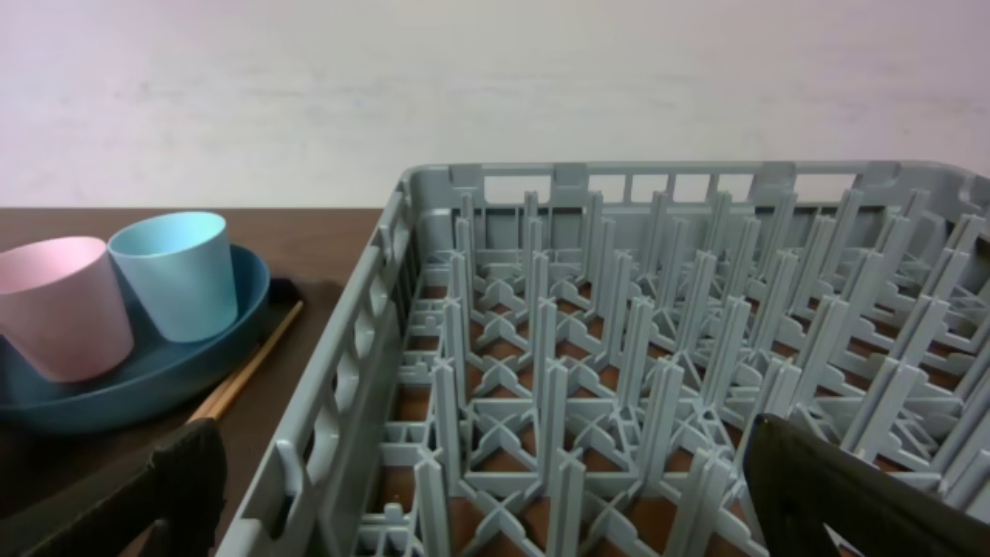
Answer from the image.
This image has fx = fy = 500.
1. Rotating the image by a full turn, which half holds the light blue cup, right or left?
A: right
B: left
B: left
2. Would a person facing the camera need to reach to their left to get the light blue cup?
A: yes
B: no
B: no
